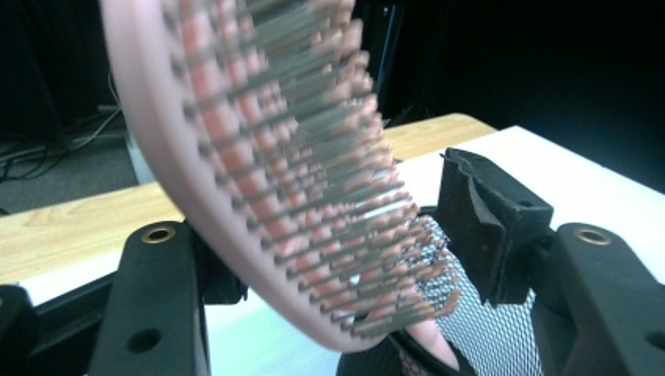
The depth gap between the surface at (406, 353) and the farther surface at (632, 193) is 30.1 cm.
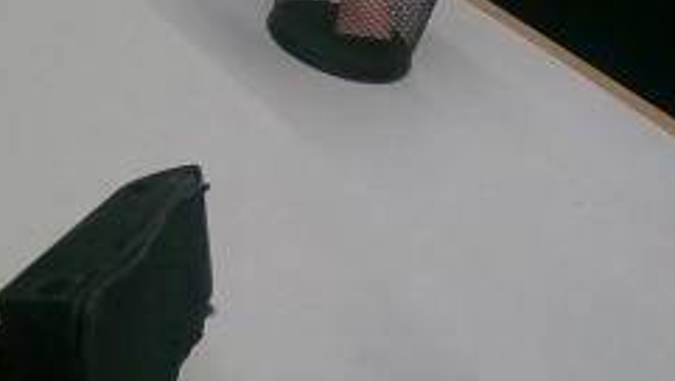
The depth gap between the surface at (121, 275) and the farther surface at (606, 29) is 159.1 cm.
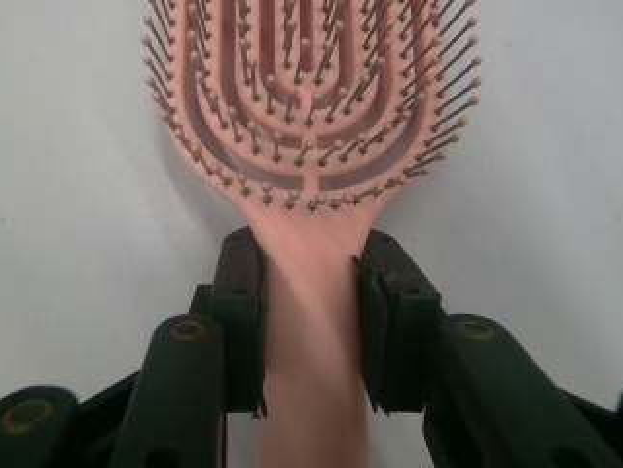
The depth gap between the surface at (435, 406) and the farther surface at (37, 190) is 3.3 cm.
